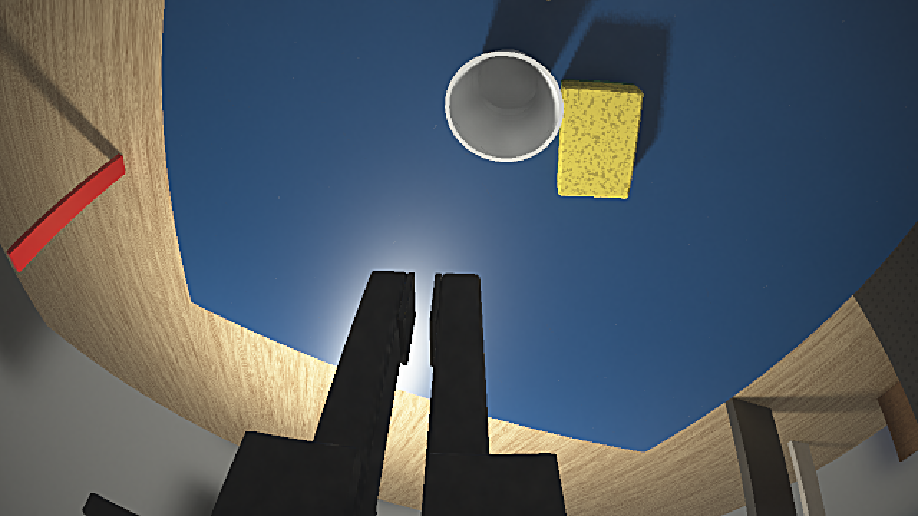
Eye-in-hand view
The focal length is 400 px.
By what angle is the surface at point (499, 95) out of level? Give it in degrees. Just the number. 0
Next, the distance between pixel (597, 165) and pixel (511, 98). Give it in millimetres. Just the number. 96
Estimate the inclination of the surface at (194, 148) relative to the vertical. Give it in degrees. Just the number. 90
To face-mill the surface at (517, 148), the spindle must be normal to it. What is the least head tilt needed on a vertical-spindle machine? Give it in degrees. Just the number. 81
